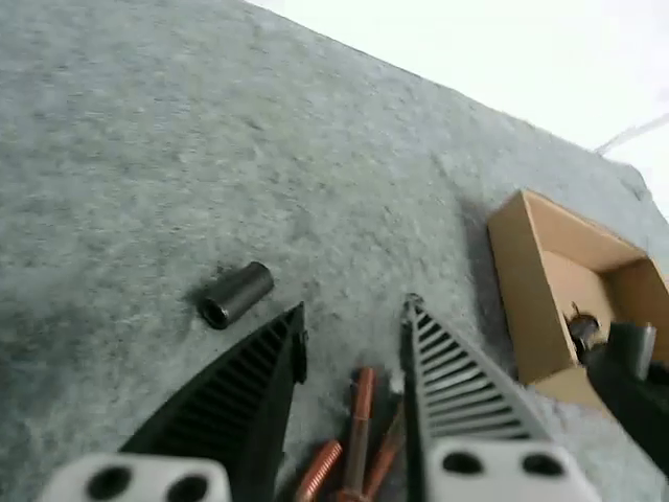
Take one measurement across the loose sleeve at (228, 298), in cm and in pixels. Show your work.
Real span ≈ 3.6 cm
Opposite edges: (201, 317), (269, 271)
Apparent span = sqrt((269 - 201)^2 + (317 - 271)^2) = 82 px
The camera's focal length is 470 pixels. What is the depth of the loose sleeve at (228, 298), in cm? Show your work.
Distance from the camera = focal length * real span / apparent span = 470 * 3.6 / 82 = 20.6 cm
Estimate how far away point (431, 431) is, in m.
0.082
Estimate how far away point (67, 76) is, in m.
0.241
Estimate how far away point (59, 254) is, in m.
0.188
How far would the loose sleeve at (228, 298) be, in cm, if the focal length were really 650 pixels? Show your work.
Distance from the camera = focal length * real span / apparent span = 650 * 3.6 / 82 = 28.5 cm
